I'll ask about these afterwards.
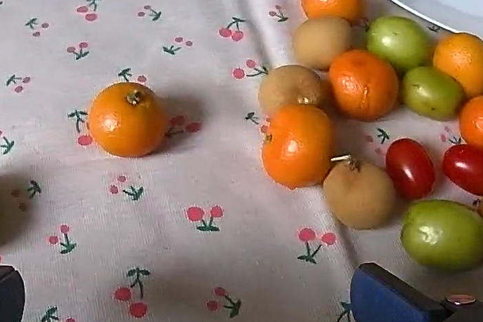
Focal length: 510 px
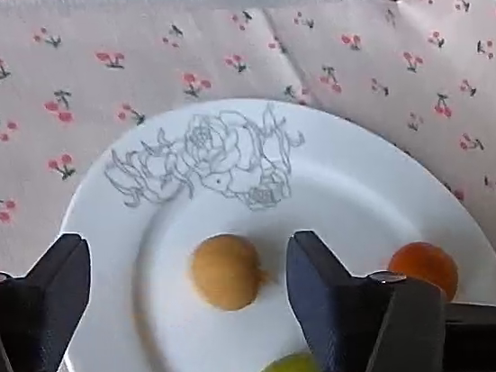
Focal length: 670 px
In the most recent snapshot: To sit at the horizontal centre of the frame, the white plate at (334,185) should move left.
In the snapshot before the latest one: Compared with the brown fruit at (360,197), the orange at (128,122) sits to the left in the photo.
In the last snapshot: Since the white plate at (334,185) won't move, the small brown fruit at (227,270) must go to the right in the image to meet it.
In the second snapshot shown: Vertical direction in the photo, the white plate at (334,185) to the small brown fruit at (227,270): down.
